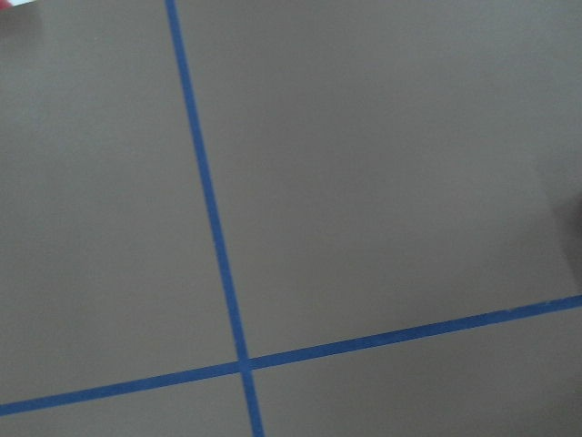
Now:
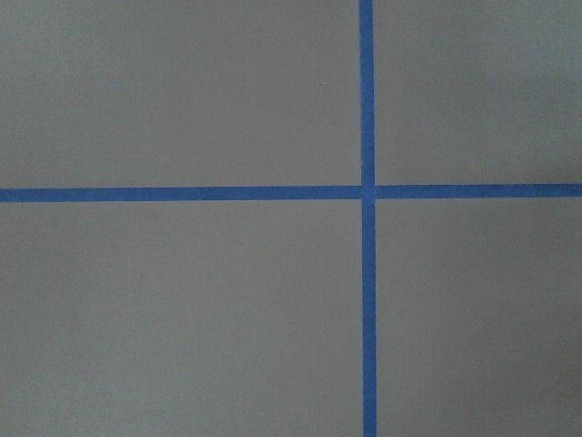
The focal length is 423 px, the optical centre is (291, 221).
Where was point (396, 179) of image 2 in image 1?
[264, 351]
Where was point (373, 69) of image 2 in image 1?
[230, 266]
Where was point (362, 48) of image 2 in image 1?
[219, 251]
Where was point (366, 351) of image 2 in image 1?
out of view
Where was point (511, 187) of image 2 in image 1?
[360, 339]
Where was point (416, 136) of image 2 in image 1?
[273, 312]
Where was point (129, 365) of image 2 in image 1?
out of view
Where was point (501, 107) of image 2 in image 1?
[337, 276]
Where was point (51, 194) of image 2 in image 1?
out of view
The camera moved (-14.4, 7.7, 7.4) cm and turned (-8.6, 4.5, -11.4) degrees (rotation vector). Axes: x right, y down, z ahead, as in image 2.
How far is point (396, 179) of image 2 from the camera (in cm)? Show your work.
Match in image 1: (264, 351)
Lens distortion: small
With the camera's turn undone = (264, 351) rotated by (8.6, -4.5, 11.4) degrees = (214, 275)
Parallax in x = 214 - 396 = -182 px
Pixels from centre = 214 - 291 = -77 px
Depth = (focal length · move right - pixels from centre · move ahead) / parallax = (423 · (-14.4) - (-77) · 7.4) / (-182) = (-6091.2 - (-569.8)) / (-182) = -5521.4 / (-182) = 30.3 cm
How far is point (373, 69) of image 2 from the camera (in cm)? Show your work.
Match in image 1: (230, 266)
Lens distortion: small
With the camera's turn undone = (230, 266) rotated by (8.6, -4.5, 11.4) degrees = (194, 186)
Parallax in x = 194 - 373 = -179 px
Pixels from centre = 194 - 291 = -97 px
Depth = (focal length · move right - pixels from centre · move ahead) / parallax = (423 · (-14.4) - (-97) · 7.4) / (-179) = (-6091.2 - (-717.8)) / (-179) = -5373.4 / (-179) = 30.0 cm
